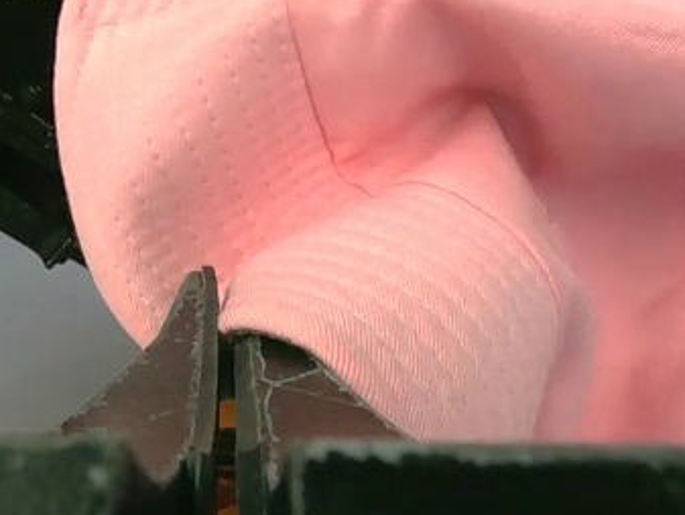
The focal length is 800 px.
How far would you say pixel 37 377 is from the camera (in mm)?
827

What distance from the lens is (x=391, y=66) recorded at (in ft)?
0.52

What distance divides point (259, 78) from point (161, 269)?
0.139 feet

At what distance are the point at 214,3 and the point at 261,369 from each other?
0.324 feet

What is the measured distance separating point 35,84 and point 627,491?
18.2 cm

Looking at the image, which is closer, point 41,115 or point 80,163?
point 80,163

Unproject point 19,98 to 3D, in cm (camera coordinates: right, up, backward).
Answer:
(-7.9, 3.8, -18.3)

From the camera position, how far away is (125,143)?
15.2 cm

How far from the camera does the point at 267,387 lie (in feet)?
0.30

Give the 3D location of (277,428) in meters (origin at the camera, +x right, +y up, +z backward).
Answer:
(-0.006, -0.016, -0.078)

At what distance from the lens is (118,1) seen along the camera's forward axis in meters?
0.17

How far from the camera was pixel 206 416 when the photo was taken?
81 millimetres

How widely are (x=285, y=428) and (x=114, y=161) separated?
0.09 m

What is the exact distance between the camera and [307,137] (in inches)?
6.20

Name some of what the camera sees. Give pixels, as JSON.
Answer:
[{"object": "pink hat", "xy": [442, 139]}]

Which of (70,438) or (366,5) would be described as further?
(366,5)

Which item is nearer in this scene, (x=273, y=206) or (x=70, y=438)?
(x=70, y=438)

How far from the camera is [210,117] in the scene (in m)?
0.15
